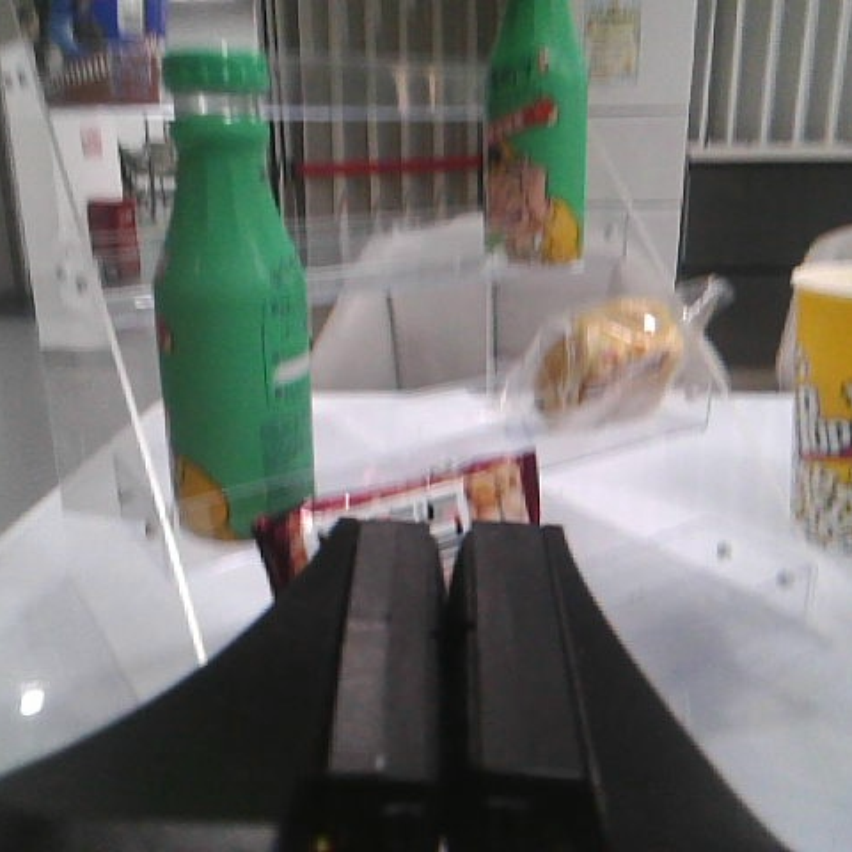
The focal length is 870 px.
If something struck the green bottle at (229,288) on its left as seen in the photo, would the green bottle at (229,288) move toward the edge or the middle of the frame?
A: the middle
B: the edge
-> A
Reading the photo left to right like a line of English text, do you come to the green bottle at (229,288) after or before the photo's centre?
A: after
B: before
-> B
